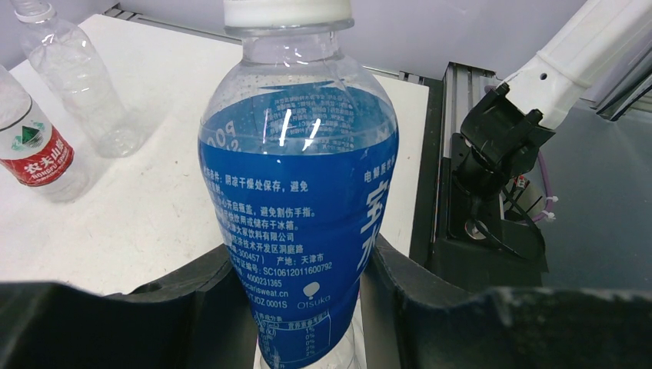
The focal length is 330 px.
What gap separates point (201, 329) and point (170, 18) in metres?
0.835

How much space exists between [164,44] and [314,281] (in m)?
0.694

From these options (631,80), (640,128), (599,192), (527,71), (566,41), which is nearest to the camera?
(566,41)

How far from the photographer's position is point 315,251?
0.268 feet

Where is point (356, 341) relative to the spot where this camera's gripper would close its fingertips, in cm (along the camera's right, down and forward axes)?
(3.9, 14.4, 19.9)

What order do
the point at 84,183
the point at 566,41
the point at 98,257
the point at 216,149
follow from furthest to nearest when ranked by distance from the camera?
the point at 84,183, the point at 98,257, the point at 566,41, the point at 216,149

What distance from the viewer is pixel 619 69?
0.577 metres

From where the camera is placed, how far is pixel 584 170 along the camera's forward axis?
1.731 feet

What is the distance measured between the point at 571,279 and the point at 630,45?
0.270 m

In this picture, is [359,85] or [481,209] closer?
[359,85]

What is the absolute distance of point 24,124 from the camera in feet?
1.077

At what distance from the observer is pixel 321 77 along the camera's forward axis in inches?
3.05

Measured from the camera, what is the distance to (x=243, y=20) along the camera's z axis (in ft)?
0.242

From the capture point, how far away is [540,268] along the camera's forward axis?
40.8 cm

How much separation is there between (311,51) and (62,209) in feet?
1.525

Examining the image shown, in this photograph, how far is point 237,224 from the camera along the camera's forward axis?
0.080 metres

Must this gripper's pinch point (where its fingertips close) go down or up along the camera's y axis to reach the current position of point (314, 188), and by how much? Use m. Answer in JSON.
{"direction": "up", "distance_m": 0.017}

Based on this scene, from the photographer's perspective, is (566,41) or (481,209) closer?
(566,41)

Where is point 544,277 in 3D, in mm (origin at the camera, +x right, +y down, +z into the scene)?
(275, 110, 410)

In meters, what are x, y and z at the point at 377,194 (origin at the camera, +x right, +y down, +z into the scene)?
(0.013, 0.002, 0.084)

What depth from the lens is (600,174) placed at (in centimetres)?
52.6

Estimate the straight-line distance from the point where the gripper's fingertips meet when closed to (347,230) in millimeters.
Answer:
68

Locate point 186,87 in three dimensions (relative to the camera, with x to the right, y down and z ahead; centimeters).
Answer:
(-23.6, -17.4, 56.7)

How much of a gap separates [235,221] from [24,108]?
38.2cm

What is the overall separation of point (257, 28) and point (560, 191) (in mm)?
567

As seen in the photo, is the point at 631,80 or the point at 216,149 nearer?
the point at 216,149

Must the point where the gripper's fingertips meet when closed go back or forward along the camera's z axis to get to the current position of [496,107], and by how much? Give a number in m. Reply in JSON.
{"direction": "forward", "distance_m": 0.217}
